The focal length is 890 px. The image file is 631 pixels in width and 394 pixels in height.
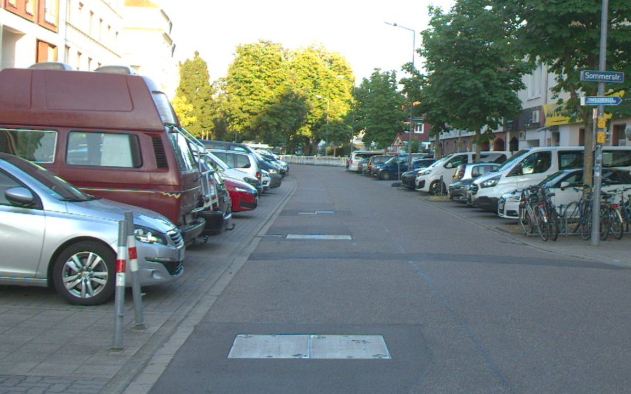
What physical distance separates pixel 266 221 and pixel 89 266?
1349 centimetres

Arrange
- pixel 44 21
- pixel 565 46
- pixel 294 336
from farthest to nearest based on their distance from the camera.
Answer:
pixel 44 21, pixel 565 46, pixel 294 336

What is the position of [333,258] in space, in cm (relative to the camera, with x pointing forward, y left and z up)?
(1401, -29, -91)

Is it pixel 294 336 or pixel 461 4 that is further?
pixel 461 4

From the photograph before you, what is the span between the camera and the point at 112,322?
8352 millimetres

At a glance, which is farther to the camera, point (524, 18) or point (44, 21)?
point (44, 21)

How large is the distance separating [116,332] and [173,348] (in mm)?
807

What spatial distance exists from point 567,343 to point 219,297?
4.07 metres

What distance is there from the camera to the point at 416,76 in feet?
163

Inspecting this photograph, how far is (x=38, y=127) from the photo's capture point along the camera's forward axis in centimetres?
1157

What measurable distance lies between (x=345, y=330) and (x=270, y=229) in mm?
11898

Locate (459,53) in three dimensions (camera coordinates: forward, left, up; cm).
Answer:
(3390, -559, 531)

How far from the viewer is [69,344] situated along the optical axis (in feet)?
24.1

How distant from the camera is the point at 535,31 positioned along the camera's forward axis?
1906 centimetres

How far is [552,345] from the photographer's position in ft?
25.0

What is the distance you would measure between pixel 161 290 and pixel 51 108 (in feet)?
9.69

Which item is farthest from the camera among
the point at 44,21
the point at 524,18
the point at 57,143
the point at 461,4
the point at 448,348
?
the point at 44,21

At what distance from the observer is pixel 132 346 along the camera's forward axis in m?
7.37

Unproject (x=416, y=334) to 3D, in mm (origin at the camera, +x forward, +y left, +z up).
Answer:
(8044, -918, -1182)

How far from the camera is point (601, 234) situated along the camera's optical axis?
17.0 m

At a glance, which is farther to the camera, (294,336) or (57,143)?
(57,143)

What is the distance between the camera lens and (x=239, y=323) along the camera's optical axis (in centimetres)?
859

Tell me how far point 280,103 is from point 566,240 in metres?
51.4
